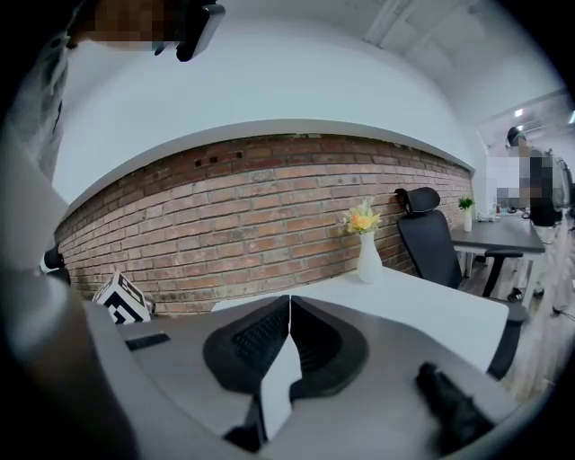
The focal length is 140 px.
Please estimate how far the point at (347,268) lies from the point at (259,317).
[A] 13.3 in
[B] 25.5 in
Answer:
B
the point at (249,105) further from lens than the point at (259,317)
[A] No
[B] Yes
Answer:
B
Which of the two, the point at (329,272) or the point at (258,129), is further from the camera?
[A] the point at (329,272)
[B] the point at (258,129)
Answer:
A
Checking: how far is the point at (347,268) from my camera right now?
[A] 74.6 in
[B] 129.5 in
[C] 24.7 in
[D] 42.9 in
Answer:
C
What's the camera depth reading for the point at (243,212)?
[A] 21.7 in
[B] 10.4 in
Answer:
A
